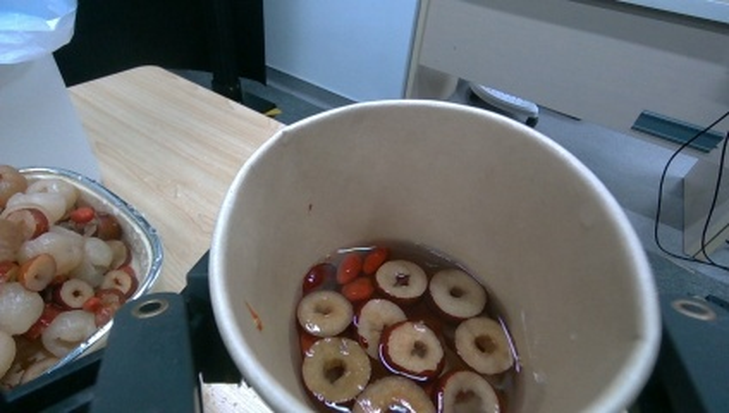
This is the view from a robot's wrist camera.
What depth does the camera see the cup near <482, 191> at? approx. 0.107 m
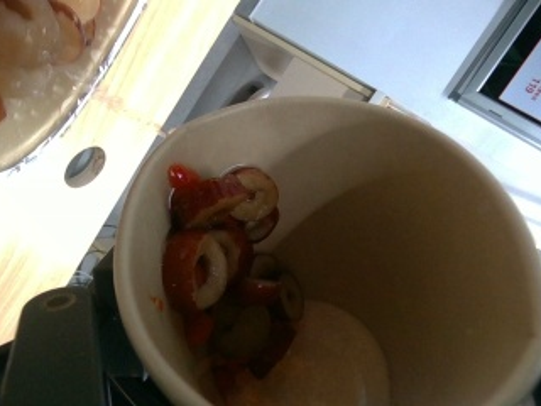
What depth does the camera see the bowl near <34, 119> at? approx. 0.137 m
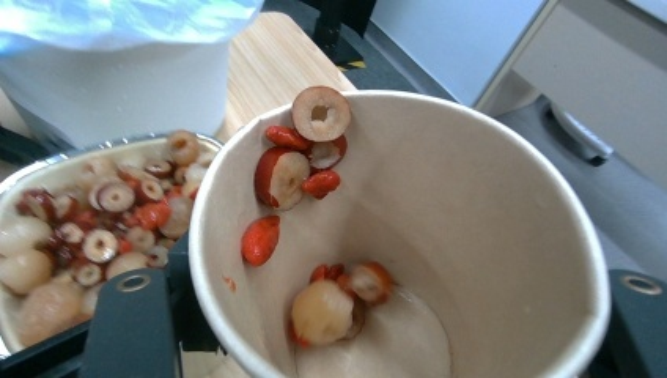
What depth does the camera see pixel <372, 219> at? approx. 0.145 m
